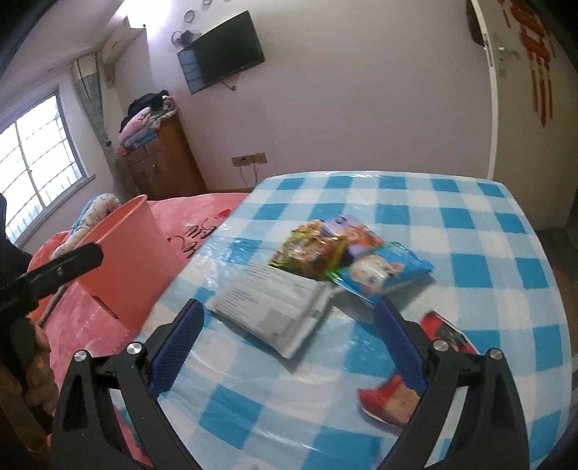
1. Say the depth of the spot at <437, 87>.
About 0.824 m.
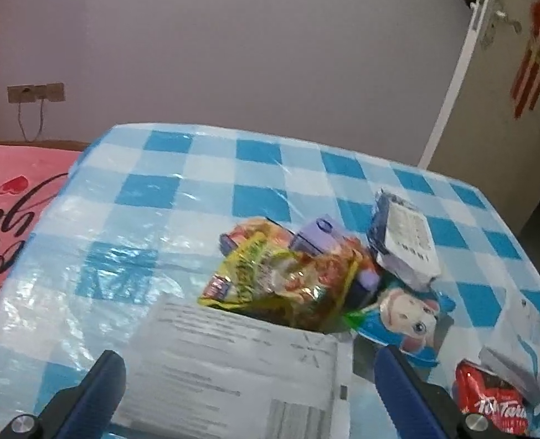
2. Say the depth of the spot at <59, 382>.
About 0.158 m.
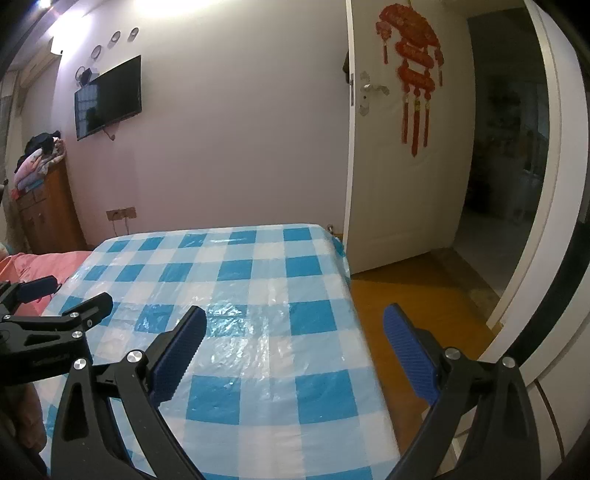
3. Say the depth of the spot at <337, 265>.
About 0.379 m.
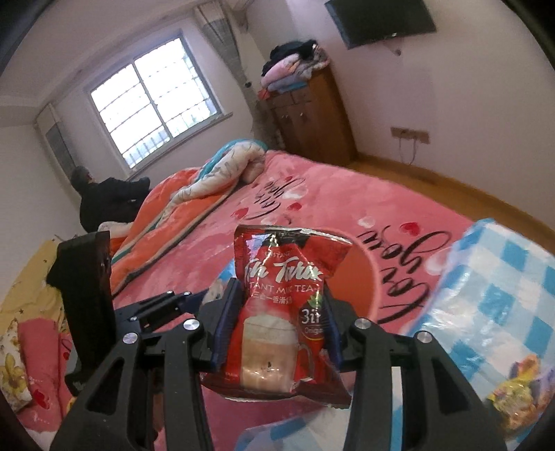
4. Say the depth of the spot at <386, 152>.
About 1.568 m.
